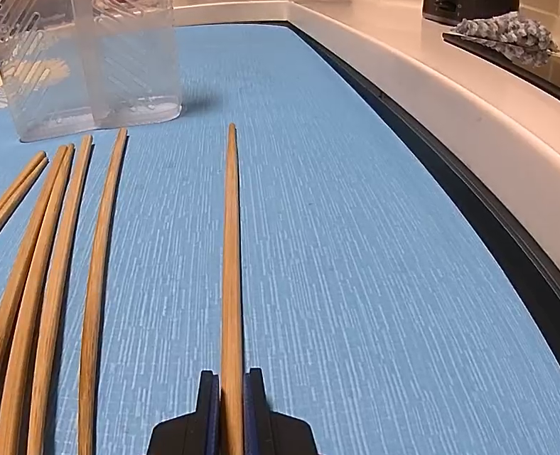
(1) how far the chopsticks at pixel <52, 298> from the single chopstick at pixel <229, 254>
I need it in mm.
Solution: 73 millimetres.
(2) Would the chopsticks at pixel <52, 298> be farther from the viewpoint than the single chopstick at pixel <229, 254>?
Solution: No.
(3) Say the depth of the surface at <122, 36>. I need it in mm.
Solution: 283 millimetres.
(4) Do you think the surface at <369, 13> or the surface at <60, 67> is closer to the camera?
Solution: The surface at <60, 67>.
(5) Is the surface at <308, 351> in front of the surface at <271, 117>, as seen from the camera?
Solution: Yes.
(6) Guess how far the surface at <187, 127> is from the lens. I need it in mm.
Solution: 302 millimetres.
